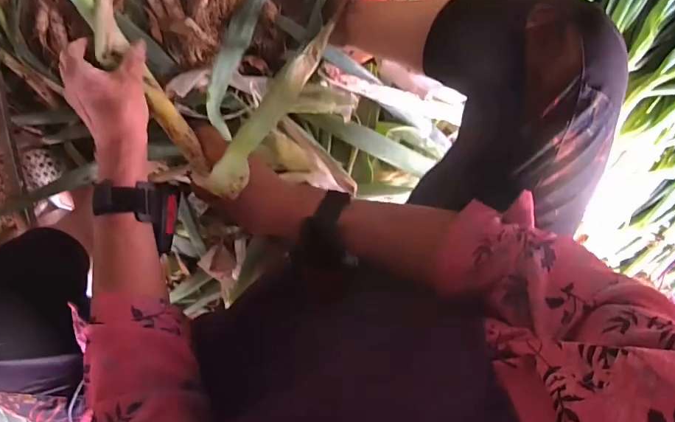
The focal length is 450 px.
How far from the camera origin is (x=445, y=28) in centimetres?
45.3

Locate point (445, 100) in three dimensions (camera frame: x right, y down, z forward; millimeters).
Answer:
(176, -164, 689)

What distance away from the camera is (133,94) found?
1.189 ft

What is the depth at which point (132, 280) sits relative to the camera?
13.21 inches

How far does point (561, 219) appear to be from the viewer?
0.409 metres

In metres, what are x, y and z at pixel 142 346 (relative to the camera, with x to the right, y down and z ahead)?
(-0.145, 0.112, 0.322)

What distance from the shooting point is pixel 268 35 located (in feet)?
2.056

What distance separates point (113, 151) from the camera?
0.345 m

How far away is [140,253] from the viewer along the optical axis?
1.146 ft

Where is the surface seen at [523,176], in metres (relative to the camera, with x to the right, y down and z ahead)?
(0.170, -0.023, 0.384)

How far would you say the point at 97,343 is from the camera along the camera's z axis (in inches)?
12.30

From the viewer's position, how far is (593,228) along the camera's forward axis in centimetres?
74.6
